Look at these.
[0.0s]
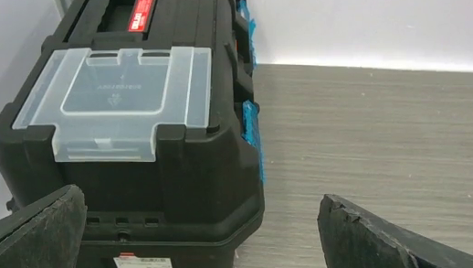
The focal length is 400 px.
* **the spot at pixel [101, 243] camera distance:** 12.7 inches
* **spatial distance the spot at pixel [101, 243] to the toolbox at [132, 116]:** 4.8 inches
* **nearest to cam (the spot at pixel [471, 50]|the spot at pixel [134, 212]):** The spot at pixel [134, 212]
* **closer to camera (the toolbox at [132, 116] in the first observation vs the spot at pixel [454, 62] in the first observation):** The toolbox at [132, 116] in the first observation
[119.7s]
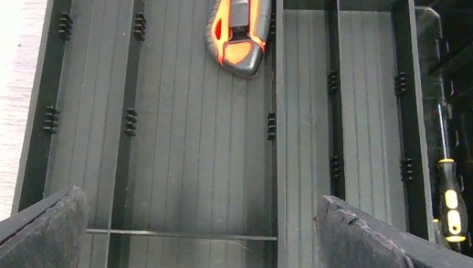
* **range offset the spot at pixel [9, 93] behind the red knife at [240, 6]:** 6.8 inches
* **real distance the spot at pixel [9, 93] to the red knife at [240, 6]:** 12.4 inches
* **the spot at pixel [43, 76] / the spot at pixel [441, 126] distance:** 16.1 inches
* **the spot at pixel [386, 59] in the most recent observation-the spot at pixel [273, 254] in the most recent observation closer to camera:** The spot at pixel [273, 254] in the most recent observation
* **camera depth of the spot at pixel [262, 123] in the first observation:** 22.9 inches
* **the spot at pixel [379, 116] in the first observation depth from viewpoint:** 23.5 inches
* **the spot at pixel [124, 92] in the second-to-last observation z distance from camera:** 11.8 inches
